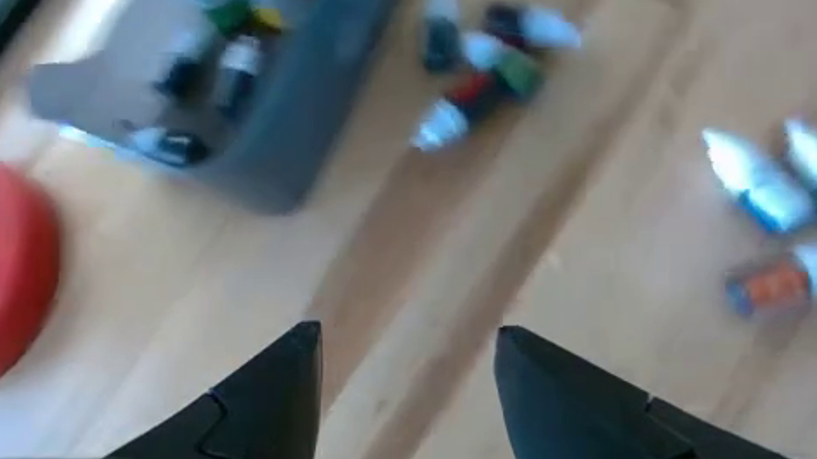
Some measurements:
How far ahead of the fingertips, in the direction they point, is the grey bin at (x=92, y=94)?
About 22.1 cm.
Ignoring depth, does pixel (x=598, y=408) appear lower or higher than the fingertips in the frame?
Pixel (x=598, y=408) is lower in the frame.
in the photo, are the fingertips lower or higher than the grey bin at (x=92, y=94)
In the photo, the fingertips appear lower than the grey bin at (x=92, y=94).
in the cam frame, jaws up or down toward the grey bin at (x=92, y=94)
Up from the camera's view.
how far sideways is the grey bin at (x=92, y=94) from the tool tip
Roughly 16.2 cm left for the grey bin at (x=92, y=94).
